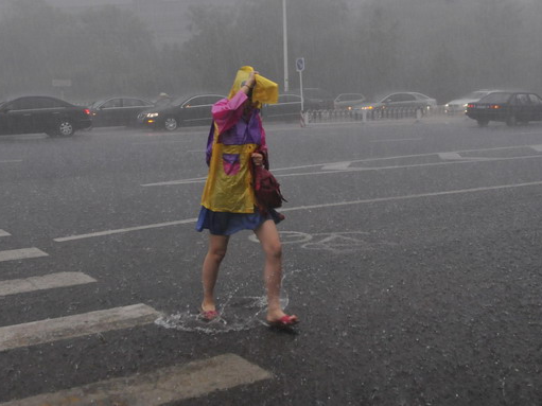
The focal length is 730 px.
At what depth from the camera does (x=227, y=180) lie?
4574 mm

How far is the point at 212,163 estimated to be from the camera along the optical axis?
4.62 metres

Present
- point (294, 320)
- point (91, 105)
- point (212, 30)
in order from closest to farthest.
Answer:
point (294, 320) → point (91, 105) → point (212, 30)

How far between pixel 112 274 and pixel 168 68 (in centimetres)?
4400

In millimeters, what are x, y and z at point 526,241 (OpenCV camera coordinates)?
(2555, 382, 7273)

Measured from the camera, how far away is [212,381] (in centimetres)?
390

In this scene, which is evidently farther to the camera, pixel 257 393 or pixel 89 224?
pixel 89 224

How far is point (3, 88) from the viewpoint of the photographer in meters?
44.4

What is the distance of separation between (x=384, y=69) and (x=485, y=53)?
8.08 metres

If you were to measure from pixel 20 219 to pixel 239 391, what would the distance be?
5807 millimetres

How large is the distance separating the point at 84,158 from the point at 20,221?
26.5 ft

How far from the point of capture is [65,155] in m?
17.4

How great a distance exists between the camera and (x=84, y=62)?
50098 mm

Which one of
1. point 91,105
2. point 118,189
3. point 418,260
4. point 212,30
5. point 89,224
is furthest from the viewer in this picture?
point 212,30

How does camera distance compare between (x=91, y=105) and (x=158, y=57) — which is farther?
(x=158, y=57)

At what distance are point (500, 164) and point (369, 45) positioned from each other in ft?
115

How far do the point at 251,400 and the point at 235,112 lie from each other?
173 cm

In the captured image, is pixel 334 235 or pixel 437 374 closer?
pixel 437 374

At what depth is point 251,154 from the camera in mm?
4582

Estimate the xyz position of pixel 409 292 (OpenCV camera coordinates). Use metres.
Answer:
(1.05, 0.68, 5.54)

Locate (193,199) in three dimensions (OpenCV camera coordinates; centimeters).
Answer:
(-107, -4, 1022)

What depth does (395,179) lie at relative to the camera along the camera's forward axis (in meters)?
12.0

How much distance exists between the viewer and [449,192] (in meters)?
10.6
